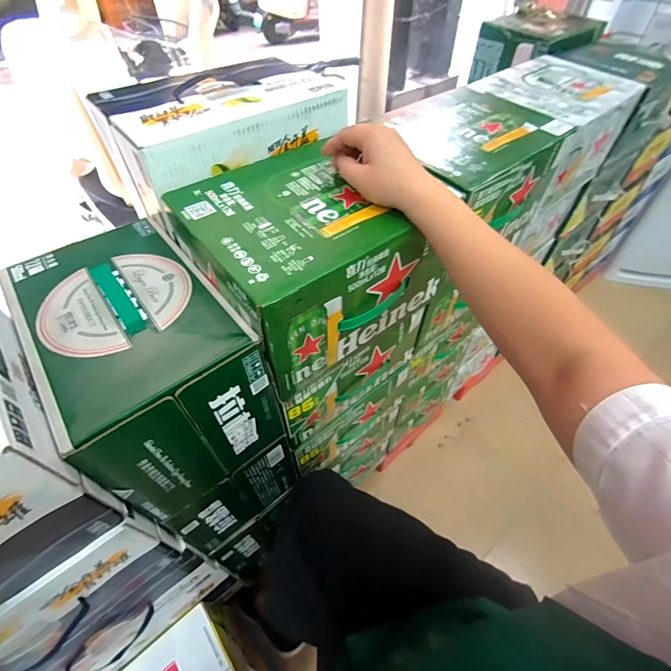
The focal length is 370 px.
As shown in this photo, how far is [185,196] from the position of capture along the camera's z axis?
1.295ft

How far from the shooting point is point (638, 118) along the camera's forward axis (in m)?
0.746

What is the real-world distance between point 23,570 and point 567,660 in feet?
1.307

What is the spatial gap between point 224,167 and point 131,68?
1305 millimetres

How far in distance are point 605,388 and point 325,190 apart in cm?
32.4

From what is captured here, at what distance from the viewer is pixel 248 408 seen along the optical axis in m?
0.402

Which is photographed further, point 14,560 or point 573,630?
point 14,560

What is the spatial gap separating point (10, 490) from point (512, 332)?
1.264 feet

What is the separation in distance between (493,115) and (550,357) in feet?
1.445

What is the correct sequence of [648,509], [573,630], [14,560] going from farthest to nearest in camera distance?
[14,560], [573,630], [648,509]

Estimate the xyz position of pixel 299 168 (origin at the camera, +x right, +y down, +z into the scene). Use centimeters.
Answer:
(-4.3, -20.1, 43.7)

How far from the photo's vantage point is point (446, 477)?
1256 millimetres

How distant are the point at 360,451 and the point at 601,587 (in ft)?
2.099

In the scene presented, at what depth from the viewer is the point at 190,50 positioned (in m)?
1.478

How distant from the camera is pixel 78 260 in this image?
1.386 feet

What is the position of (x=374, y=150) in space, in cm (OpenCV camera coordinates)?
(3.8, -18.2, 35.7)

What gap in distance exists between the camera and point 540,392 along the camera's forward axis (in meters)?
0.311

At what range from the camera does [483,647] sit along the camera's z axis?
0.879 ft

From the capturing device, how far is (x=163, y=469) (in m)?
0.369

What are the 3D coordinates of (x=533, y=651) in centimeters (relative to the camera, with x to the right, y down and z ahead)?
(12.4, 19.8, 23.5)

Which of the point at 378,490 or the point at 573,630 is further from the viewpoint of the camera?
the point at 378,490

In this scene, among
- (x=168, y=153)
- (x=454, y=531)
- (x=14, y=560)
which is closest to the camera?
(x=14, y=560)

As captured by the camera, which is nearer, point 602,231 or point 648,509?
point 648,509
